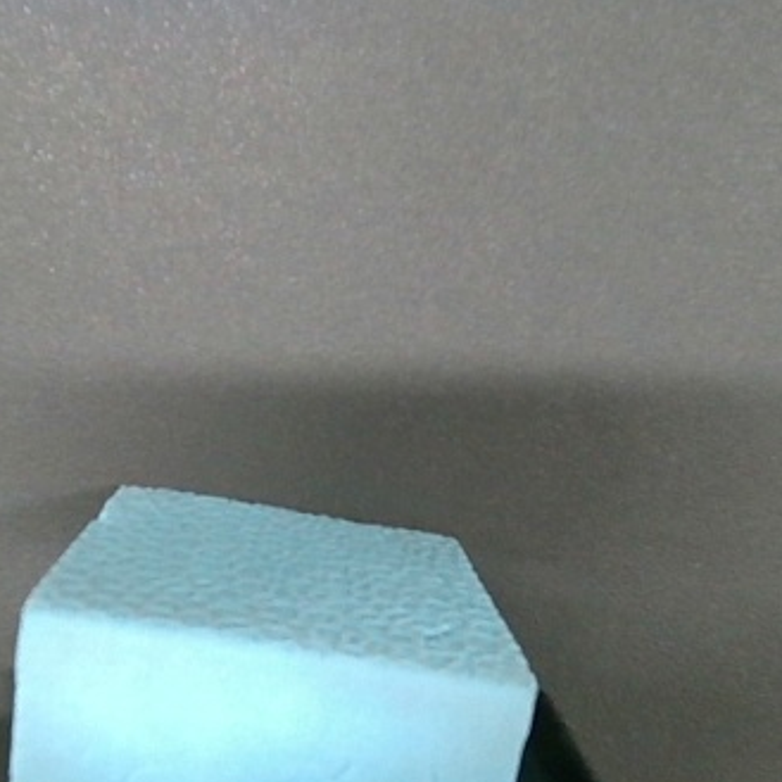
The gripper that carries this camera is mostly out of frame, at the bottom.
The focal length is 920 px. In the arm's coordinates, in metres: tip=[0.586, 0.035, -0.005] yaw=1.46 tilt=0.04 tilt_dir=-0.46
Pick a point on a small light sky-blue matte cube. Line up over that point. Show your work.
Small light sky-blue matte cube: at (272, 733)
Going straight down, the gripper lands at: (246, 757)
Error right in the picture ≈ 0.008 m
Error up in the picture ≈ 0.032 m
Picture right, in the arm's axes = (cos(yaw), sin(yaw)) = (cos(1.46), sin(1.46)) = (0.111, 0.994)
Picture up, in the arm's axes = (-sin(yaw), cos(yaw)) = (-0.994, 0.111)
Move = error right × picture right + error up × picture up = 0.008 × (0.111, 0.994) + 0.032 × (-0.994, 0.111) = (-0.031, 0.012) m
Target = tip + move = (0.586, 0.035) + (-0.031, 0.012) = (0.555, 0.047) m
Distance to move = √((-0.031)² + 0.012²) = 0.033 m
Lined up before moving (within 0.02 m)? 0.033 ≥ 0.02, so no
